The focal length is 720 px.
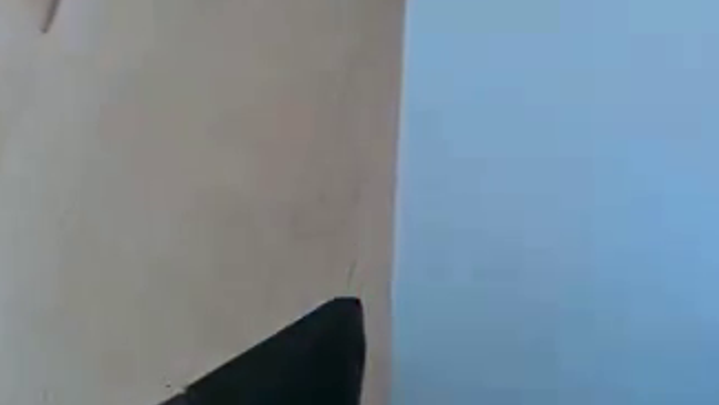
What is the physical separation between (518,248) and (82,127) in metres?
0.12

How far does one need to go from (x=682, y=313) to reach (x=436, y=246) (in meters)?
0.03

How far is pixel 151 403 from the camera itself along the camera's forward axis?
0.498ft

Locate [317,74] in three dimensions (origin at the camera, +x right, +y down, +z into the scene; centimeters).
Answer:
(-0.9, -2.8, 16.4)

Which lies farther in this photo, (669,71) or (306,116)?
(306,116)

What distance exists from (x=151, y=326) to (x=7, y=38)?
7.8 cm

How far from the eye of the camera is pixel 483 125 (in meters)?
0.10

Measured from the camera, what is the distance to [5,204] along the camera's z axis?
6.72 inches

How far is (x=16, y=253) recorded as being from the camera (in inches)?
6.57

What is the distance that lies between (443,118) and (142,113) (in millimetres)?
94

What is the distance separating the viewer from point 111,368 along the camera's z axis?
0.511 ft

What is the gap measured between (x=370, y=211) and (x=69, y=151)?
6.9cm

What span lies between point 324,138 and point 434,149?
0.218 feet

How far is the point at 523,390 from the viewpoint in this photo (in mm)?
84

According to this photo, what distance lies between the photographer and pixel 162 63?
172mm

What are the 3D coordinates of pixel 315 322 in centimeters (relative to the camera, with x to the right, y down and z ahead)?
(-0.5, 1.6, 9.6)

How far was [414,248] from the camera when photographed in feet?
0.30

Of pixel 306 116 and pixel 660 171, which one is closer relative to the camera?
pixel 660 171

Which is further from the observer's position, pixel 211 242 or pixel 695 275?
pixel 211 242

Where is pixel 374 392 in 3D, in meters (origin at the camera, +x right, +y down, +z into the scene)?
(0.003, 0.038, 0.143)

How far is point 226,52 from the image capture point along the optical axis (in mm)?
170
